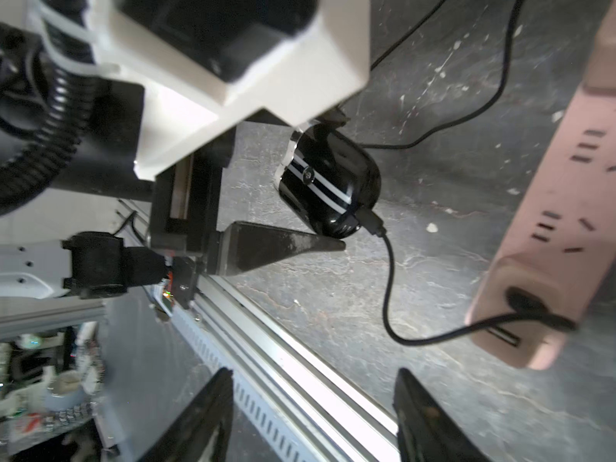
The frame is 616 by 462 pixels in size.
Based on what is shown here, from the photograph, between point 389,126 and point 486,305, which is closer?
point 486,305

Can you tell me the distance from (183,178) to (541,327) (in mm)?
190

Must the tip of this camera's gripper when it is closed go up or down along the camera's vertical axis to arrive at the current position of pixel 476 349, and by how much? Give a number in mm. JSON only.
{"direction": "down", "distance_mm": 30}

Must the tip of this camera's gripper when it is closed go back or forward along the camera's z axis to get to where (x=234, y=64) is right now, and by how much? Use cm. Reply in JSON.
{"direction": "back", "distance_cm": 4.0}

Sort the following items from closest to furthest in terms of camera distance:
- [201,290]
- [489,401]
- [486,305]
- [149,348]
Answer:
[486,305], [489,401], [201,290], [149,348]

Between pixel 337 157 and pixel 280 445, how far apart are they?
12.20 inches

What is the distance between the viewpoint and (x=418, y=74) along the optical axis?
21.3 cm

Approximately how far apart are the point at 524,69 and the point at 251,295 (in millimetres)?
330

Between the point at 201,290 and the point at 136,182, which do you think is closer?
the point at 136,182

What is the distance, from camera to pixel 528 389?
0.544ft

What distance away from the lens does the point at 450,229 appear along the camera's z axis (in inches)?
7.72

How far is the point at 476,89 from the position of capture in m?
0.188

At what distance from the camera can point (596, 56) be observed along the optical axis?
0.347ft

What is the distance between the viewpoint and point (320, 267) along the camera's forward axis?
0.892 ft

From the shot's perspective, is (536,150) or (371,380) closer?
(536,150)

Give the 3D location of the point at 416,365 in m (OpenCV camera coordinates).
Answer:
(0.090, 0.103, 0.209)

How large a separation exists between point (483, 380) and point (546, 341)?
6.7 centimetres

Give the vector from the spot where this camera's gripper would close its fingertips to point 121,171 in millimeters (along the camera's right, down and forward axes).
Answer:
(-84, -75, 19)

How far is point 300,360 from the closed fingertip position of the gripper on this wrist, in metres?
0.209

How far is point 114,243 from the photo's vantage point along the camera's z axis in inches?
15.69

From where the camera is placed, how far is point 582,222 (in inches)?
5.18

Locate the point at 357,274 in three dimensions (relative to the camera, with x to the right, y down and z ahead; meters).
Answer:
(0.048, 0.039, 0.245)

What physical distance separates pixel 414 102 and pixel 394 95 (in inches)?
0.81

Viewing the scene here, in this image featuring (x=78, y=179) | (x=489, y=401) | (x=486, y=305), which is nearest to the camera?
(x=78, y=179)

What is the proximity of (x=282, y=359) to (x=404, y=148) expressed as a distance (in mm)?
247

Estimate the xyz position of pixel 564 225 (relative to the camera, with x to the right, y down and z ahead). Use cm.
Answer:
(14.1, -0.3, 13.6)

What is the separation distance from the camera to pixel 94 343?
0.704m
